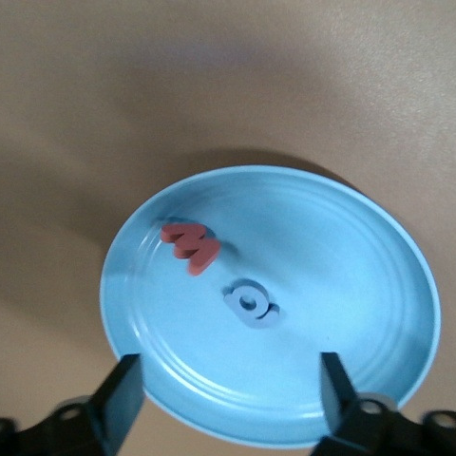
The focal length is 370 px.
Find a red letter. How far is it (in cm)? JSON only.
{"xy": [190, 246], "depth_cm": 20.5}
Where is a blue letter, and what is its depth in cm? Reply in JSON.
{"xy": [251, 306], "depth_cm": 22.5}
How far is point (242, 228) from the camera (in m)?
0.209
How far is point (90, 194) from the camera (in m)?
0.219
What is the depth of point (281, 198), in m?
0.197
